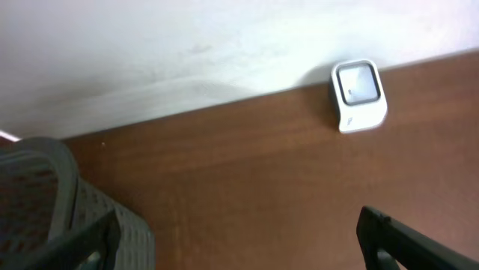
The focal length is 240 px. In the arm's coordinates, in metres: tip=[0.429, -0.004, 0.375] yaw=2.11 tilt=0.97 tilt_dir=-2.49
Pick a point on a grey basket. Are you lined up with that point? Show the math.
Grey basket: pixel (49, 186)
Spot straight below the gripper: (272, 260)
Error right in the picture ~ -0.285 m
Error up in the picture ~ 0.079 m
Picture right, in the arm's axes = (cos(yaw), sin(yaw)) = (cos(2.11), sin(2.11)) = (-0.513, 0.858)
Picture up, in the arm's axes = (-sin(yaw), cos(yaw)) = (-0.858, -0.513)
Move = error right * picture right + error up * picture up = -0.285 * (-0.513, 0.858) + 0.079 * (-0.858, -0.513) = (0.078, -0.285) m
Goal = tip + move = (0.429, -0.004) + (0.078, -0.285) = (0.507, -0.289) m
Distance to move = sqrt(0.078**2 + (-0.285)**2) = 0.295 m
Lined up (within 0.02 m)? 0.295 >= 0.02, so no
